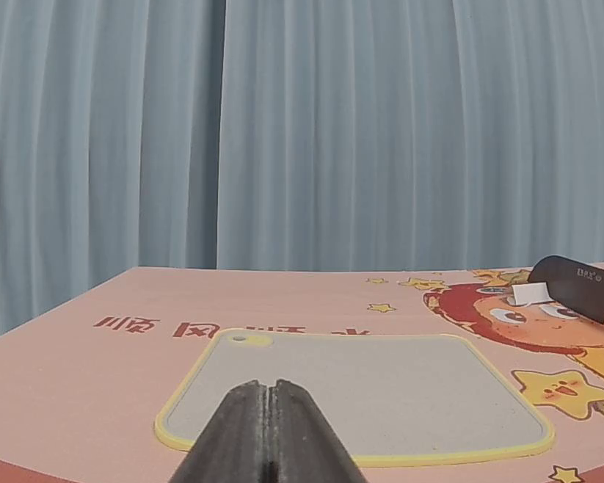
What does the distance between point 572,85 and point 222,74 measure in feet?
4.161

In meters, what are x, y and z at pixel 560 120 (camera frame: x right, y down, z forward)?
(0.949, -0.411, 1.213)

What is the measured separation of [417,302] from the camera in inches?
20.90

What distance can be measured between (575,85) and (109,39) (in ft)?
5.577

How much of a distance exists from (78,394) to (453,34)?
4.626 ft

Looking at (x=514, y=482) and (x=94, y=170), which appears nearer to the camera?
(x=514, y=482)

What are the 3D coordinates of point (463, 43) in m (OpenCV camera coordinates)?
(0.567, -0.655, 1.155)

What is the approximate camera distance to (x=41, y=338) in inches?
13.04

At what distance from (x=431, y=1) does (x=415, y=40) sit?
17.2 cm

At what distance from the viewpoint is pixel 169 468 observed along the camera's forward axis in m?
0.187

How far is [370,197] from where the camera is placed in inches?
48.05

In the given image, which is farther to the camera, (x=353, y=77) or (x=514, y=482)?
(x=353, y=77)

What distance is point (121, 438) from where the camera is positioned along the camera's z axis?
20.6cm

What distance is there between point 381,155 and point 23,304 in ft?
4.668

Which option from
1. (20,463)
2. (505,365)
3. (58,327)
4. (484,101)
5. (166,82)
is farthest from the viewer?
(484,101)

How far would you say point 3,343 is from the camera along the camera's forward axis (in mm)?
304

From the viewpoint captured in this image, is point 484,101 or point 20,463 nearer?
point 20,463

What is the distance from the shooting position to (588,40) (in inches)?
46.35

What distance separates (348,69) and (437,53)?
1.053 ft

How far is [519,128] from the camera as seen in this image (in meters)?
1.204

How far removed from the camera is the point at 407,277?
2.281 feet

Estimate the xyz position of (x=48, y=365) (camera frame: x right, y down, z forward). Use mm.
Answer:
(-213, 113, 280)

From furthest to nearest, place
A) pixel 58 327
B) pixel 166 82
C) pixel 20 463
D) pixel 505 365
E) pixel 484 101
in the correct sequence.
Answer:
pixel 484 101 → pixel 166 82 → pixel 58 327 → pixel 505 365 → pixel 20 463
